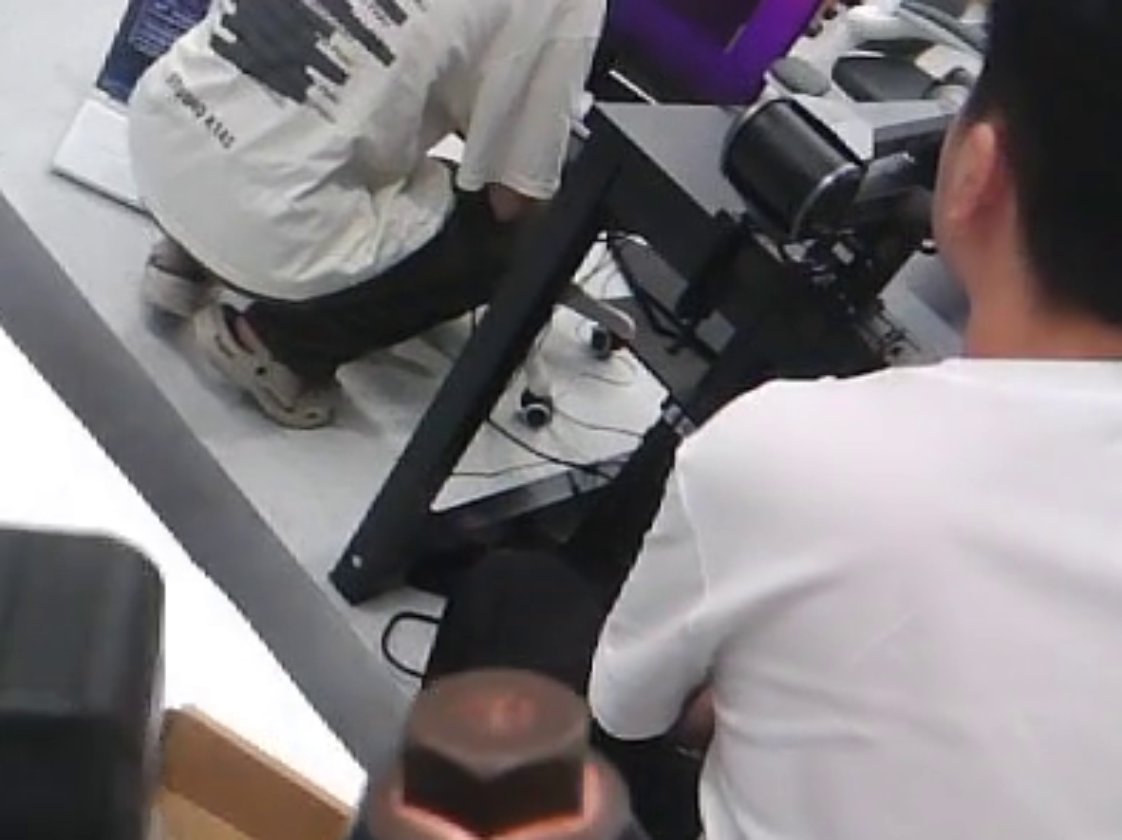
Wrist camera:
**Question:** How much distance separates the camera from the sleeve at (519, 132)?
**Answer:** 69.0 in

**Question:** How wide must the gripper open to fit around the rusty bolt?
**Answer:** 0.5 in

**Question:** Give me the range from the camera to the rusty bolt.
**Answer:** 3.9 in

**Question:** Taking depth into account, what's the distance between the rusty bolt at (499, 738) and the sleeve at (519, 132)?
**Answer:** 68.0 in

